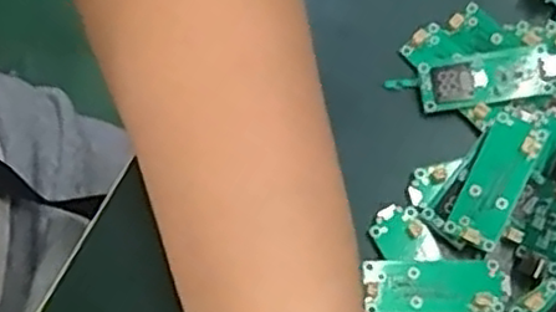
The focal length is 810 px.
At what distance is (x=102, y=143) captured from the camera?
1.634 feet

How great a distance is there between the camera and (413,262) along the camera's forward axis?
28.4 cm

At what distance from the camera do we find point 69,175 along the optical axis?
1.501 feet

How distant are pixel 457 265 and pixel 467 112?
0.059 m

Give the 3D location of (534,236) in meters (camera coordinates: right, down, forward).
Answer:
(0.089, 0.028, 0.282)

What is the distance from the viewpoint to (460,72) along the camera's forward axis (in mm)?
302

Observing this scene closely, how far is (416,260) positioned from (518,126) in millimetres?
60

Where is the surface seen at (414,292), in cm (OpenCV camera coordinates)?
(4.7, 4.7, 27.8)

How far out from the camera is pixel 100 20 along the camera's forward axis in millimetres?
271

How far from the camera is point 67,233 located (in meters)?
0.441

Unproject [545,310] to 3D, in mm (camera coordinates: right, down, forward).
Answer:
(87, 50, 265)

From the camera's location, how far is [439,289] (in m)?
0.278

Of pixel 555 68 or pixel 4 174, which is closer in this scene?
pixel 555 68

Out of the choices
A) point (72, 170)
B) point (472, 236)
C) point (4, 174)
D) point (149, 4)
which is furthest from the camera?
point (72, 170)

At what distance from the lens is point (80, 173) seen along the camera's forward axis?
1.518 ft

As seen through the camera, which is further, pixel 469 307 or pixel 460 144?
pixel 460 144

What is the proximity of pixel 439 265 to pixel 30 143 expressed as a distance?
264mm

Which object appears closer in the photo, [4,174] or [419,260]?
[419,260]

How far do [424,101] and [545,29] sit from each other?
0.054 m

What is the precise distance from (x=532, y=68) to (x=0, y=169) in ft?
0.876

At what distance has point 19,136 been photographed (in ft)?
1.484

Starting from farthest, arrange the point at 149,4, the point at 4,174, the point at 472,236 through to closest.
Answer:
the point at 4,174 → the point at 472,236 → the point at 149,4
